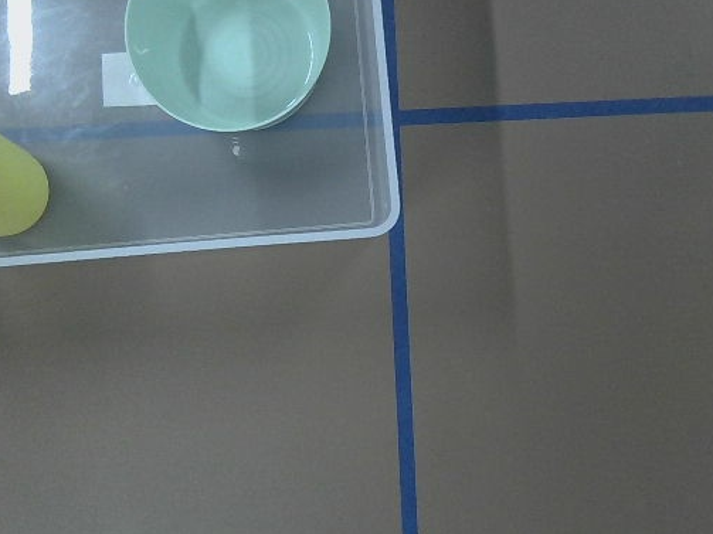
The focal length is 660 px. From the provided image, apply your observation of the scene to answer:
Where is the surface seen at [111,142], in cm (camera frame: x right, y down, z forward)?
(-15.9, -8.1, 44.0)

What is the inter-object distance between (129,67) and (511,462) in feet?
1.168

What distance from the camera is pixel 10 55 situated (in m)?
0.446

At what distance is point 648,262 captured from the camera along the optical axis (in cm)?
41.6

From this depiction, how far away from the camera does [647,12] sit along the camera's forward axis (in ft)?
1.379

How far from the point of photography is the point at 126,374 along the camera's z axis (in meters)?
0.434

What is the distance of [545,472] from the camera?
1.364 feet

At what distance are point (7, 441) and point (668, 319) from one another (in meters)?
0.434

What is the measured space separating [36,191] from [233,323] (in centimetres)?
14.5

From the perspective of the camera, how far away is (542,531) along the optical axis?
415 millimetres

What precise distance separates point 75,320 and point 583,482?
34.4 cm

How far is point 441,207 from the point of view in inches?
16.74

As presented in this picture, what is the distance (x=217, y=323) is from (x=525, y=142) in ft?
0.757

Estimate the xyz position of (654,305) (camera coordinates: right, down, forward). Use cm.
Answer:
(19.2, 2.5, 41.5)

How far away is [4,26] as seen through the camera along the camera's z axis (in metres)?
0.446

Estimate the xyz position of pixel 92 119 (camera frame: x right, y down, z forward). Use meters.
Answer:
(-0.171, -0.096, 0.441)

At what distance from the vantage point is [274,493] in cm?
42.6

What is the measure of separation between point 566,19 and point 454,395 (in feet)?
0.835
